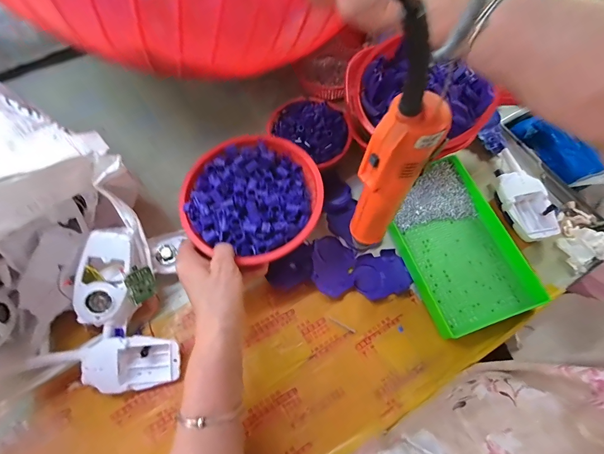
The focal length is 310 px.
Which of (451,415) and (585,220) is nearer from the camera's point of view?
(451,415)

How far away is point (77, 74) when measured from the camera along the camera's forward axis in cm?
62.0

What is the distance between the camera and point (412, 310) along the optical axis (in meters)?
0.43

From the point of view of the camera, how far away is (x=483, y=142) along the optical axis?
0.54 metres

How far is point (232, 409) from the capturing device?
0.30m

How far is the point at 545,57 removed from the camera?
25.0cm

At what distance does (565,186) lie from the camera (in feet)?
1.67

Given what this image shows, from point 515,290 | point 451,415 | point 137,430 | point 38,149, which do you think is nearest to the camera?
point 451,415

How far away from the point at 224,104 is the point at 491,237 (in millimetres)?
493

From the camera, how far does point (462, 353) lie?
1.335ft

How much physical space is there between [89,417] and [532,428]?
459 millimetres

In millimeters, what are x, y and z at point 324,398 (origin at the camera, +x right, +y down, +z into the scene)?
(28, 211, 387)

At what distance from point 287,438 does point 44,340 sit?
324 mm

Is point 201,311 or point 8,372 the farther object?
point 8,372

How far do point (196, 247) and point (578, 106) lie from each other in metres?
0.39

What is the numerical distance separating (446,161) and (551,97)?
0.24 meters

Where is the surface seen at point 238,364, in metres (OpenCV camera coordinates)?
(-0.062, 0.133, 0.304)

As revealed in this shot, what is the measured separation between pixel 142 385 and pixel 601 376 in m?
0.44

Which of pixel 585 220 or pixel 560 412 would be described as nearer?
pixel 560 412

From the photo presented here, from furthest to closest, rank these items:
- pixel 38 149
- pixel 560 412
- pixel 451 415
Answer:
pixel 38 149 > pixel 451 415 > pixel 560 412

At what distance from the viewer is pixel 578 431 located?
19.6 centimetres

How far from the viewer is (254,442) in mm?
367

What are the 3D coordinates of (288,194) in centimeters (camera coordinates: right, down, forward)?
(-1.8, -4.3, 41.6)
